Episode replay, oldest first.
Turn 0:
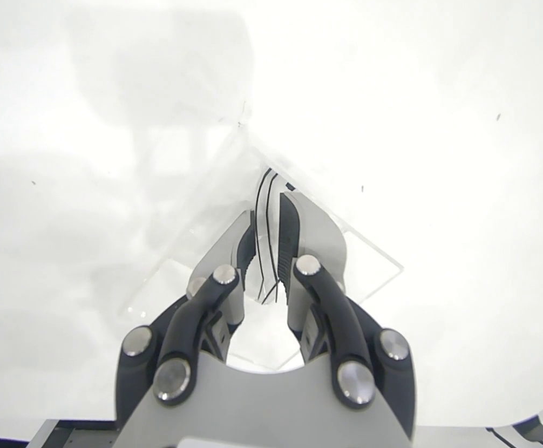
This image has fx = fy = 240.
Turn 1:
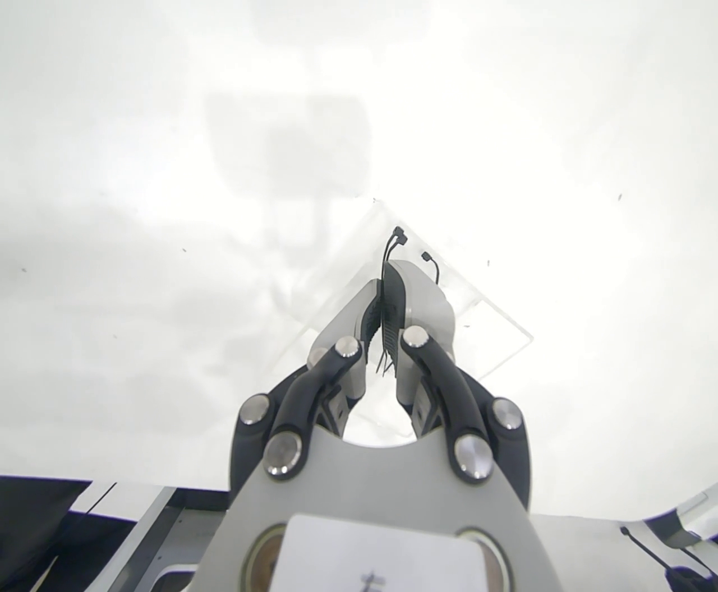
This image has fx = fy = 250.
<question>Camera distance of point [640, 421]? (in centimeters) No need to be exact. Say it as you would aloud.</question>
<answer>Twenty-four centimetres.</answer>
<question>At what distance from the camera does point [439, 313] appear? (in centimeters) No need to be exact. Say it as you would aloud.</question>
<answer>Eight centimetres.</answer>
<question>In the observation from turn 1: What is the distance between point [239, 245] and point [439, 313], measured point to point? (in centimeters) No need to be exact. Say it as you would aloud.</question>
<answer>Eleven centimetres.</answer>
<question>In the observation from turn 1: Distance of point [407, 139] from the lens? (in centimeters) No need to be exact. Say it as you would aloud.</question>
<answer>Twelve centimetres.</answer>
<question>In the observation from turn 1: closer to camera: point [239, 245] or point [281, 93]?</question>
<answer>Point [281, 93].</answer>
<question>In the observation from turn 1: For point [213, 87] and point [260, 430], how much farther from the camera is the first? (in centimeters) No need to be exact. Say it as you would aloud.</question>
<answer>Four centimetres.</answer>
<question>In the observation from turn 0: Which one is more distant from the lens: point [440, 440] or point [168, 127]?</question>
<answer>Point [440, 440].</answer>
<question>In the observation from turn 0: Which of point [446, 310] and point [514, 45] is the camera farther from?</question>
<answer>Point [446, 310].</answer>
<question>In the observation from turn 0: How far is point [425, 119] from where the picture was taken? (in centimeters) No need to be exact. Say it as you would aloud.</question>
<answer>Twelve centimetres.</answer>
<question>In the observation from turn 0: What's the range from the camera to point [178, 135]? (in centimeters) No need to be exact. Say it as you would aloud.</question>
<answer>Eleven centimetres.</answer>
